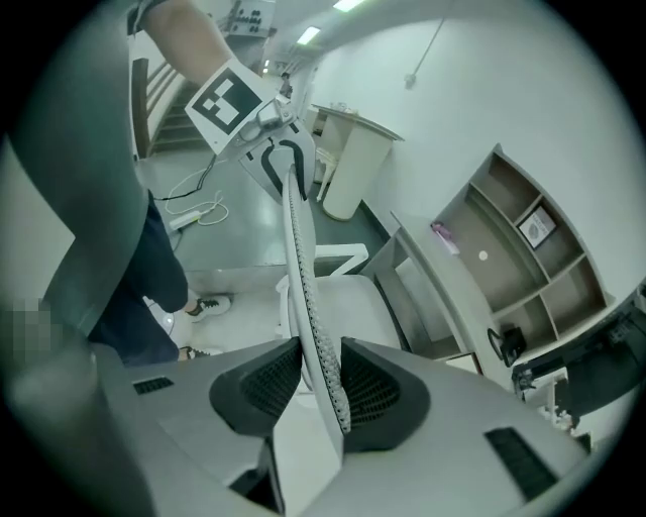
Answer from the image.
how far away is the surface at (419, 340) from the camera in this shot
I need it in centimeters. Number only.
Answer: 78.4
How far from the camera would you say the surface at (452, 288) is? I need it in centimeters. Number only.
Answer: 49.9
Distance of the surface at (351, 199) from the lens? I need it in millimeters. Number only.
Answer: 1156
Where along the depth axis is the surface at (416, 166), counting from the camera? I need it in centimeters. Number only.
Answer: 93.9
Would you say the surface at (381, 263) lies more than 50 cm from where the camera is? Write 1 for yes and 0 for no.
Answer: 1
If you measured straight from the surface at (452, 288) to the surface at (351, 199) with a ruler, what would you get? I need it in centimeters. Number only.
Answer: 94.0
